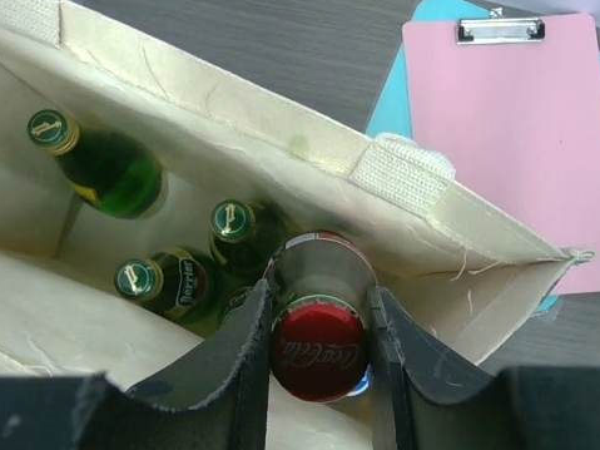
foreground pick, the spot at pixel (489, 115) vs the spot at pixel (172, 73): the spot at pixel (172, 73)
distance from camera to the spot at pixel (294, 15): 0.539 metres
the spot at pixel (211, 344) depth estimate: 0.097 metres
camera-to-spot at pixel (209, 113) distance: 0.231 metres
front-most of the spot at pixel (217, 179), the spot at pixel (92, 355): the spot at pixel (92, 355)
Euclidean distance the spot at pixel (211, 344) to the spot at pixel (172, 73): 0.160 metres
